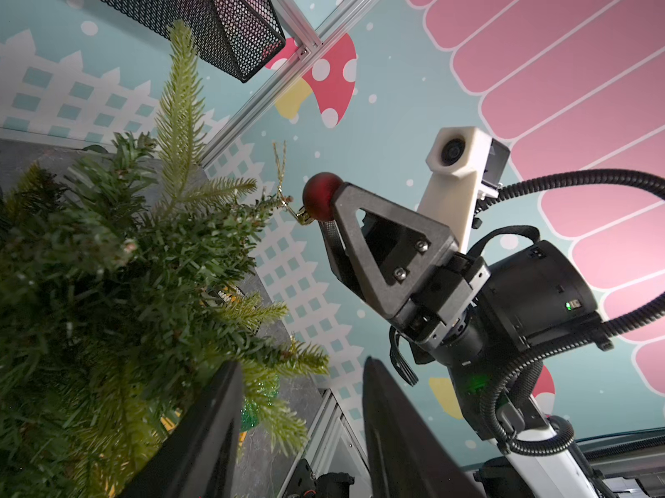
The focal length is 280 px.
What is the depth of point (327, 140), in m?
0.689
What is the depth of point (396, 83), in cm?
61.0
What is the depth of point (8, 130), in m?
0.441
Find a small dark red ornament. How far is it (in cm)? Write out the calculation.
Location: (320, 193)
Edge pixels: (314, 218), (327, 172)
Size in the image = sqrt((327 - 314)**2 + (218 - 172)**2) = 48 px
True size ~ 2.7 cm
Distance = focal length * true size / size in the image = 280 * 2.7 / 48 = 15.8 cm
